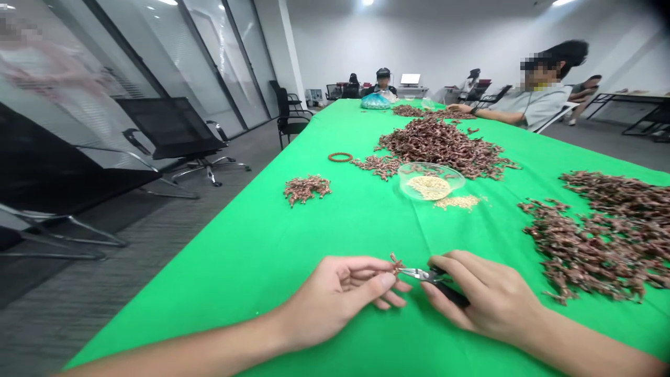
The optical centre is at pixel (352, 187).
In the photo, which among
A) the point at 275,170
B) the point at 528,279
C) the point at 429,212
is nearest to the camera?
the point at 528,279

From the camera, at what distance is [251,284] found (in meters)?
0.230

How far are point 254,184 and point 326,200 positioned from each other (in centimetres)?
20.8

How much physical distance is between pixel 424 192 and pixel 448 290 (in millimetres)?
258

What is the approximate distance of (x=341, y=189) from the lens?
40.7 cm

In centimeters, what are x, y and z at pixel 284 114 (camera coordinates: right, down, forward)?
(-82.6, -118.0, 200.8)

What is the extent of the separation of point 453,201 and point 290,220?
356 millimetres

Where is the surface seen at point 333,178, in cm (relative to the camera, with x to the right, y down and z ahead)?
(-5.5, -3.4, 45.1)

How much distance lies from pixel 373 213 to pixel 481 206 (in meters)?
0.241

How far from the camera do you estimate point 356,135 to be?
778mm

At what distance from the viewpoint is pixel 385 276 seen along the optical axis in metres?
0.183

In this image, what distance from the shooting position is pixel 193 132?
65.33 inches

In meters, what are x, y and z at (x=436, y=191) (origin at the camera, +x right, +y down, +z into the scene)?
(0.194, 0.010, 0.384)

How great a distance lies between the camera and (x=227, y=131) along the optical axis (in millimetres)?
2870

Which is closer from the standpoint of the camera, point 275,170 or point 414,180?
point 414,180

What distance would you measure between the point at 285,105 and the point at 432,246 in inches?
94.83

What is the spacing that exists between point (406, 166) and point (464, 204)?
20.5cm

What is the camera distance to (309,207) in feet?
1.155

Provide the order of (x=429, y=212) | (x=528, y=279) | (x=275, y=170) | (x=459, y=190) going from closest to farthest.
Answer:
(x=528, y=279), (x=429, y=212), (x=459, y=190), (x=275, y=170)

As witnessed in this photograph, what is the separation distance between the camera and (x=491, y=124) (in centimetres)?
97.8

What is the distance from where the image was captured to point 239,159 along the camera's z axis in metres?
2.878

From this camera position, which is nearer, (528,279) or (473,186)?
(528,279)
